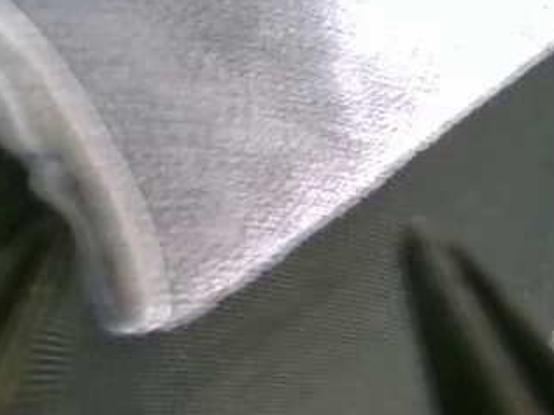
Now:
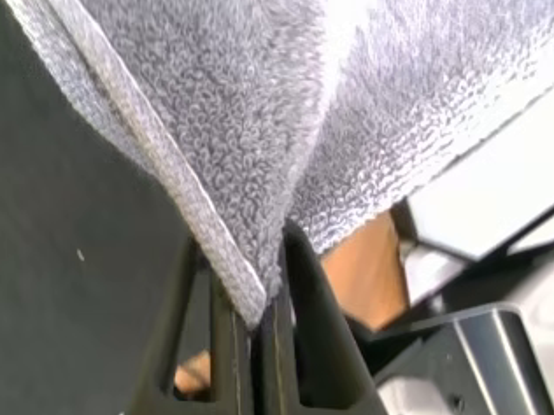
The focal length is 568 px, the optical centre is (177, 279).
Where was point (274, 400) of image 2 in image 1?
on the gripper
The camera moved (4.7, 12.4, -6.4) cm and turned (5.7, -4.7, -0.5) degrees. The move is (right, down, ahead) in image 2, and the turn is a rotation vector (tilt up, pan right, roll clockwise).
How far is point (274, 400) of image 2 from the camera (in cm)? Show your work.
Match in image 1: it moves with the camera, so can't triangulate
Depth ~ 8.8 cm
